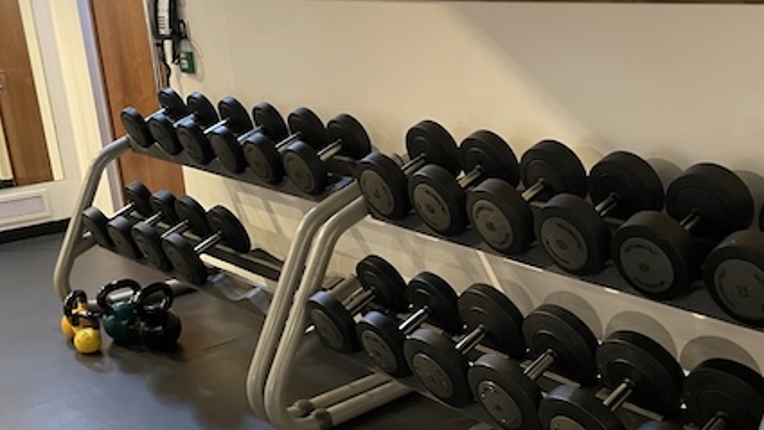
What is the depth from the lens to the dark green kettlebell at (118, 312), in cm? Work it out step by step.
Edges: (128, 278), (121, 346)
Actual size parallel to the image plane ≈ 24.4 cm
Size in pixels = sqrt((128 - 121)^2 + (346 - 278)^2) = 68 px
Focal length ≈ 880 px
Distance = focal length * actual size / size in pixels = 880 * 24.4 / 68 = 315.8 cm
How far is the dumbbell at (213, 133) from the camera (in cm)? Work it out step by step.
Edges: (229, 97), (229, 173)
Actual size parallel to the image plane ≈ 24.8 cm
Size in pixels = 173 - 97 = 76 px
Distance = focal length * actual size / size in pixels = 880 * 24.8 / 76 = 287.2 cm
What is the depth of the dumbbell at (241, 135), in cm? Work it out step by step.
Edges: (267, 102), (267, 184)
Actual size parallel to the image plane ≈ 25.5 cm
Size in pixels = 184 - 102 = 82 px
Distance = focal length * actual size / size in pixels = 880 * 25.5 / 82 = 273.7 cm
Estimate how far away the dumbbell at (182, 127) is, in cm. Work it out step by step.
Edges: (197, 93), (197, 163)
Actual size parallel to the image plane ≈ 23.7 cm
Size in pixels = 163 - 93 = 70 px
Distance = focal length * actual size / size in pixels = 880 * 23.7 / 70 = 297.9 cm
